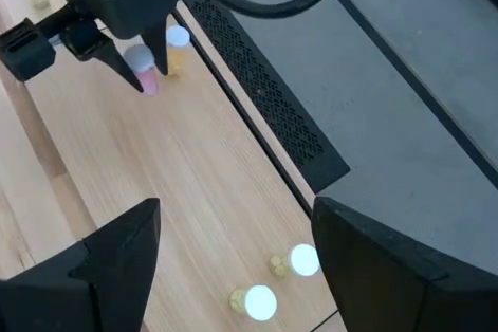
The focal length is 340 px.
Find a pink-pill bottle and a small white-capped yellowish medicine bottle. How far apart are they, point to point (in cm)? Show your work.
Pink-pill bottle: at (140, 57), depth ≈ 30.9 cm
Small white-capped yellowish medicine bottle: at (177, 32), depth ≈ 36.1 cm
Gap across the image ≈ 5.0 cm
Depth gap = 36.1 - 30.9 = 5.2 cm
Total distance = √(gap across the image² + depth gap²) = √(5.0² + 5.2²) = 7.2 cm
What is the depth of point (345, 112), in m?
1.57
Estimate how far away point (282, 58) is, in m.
1.62
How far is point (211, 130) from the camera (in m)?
0.40
